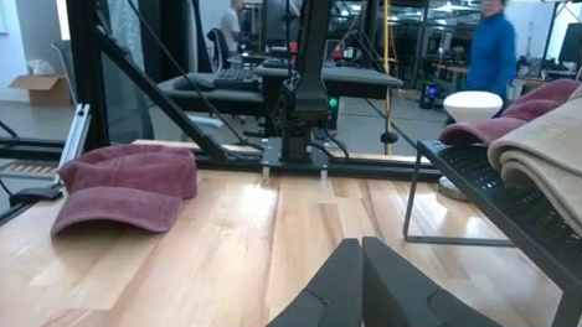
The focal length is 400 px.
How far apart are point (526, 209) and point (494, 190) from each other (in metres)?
0.041

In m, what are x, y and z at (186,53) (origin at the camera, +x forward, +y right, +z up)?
(2.818, -0.693, 0.736)

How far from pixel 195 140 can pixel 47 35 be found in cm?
433.3

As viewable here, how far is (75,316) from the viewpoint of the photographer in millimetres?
363

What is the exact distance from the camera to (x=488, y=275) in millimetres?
452

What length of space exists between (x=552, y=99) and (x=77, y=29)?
704 millimetres

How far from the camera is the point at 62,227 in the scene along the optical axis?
0.474 metres

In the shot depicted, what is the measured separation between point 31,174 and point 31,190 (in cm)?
15.8

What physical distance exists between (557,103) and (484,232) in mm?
226

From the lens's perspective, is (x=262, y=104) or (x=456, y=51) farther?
(x=456, y=51)

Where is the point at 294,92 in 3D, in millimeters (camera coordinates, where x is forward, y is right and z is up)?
(713, 9, 124)

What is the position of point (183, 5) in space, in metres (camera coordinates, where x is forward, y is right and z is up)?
(2.733, -0.692, 1.025)

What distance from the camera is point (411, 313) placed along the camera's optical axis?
64 millimetres

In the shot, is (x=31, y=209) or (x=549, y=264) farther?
(x=31, y=209)

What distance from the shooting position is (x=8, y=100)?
436.0cm

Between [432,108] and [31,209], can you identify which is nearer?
[31,209]

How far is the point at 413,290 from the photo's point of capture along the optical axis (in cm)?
7.1

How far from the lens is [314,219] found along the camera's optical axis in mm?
574

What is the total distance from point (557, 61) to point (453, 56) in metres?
1.069

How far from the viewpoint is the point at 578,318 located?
0.653 ft

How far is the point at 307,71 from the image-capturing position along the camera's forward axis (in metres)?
0.700

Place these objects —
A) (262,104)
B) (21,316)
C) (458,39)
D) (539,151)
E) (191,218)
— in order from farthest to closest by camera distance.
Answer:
(458,39) → (262,104) → (191,218) → (21,316) → (539,151)

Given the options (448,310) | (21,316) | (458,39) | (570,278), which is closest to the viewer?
(448,310)
